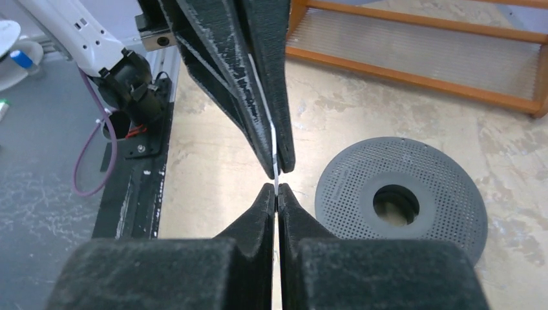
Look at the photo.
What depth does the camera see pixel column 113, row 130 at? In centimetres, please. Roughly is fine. 53 centimetres
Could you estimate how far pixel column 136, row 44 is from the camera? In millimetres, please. 704 millimetres
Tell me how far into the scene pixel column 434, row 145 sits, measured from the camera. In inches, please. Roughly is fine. 18 inches
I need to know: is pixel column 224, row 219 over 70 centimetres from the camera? no
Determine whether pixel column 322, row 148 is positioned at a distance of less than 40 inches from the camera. yes
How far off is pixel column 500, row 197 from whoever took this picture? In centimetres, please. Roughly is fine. 39 centimetres
